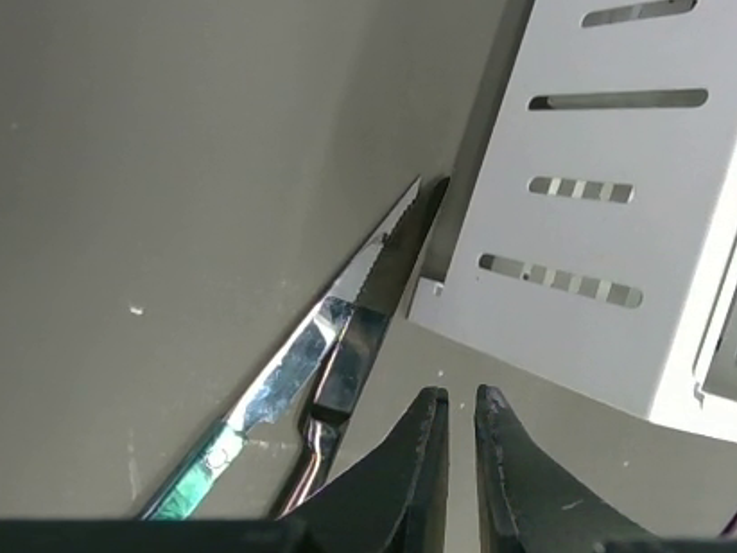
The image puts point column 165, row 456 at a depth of 10.1 inches.
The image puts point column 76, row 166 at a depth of 9.0 inches.
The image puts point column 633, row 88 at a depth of 8.7 inches.
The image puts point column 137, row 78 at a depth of 9.2 inches.
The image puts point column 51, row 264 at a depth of 9.1 inches.
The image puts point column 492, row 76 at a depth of 11.6 inches.
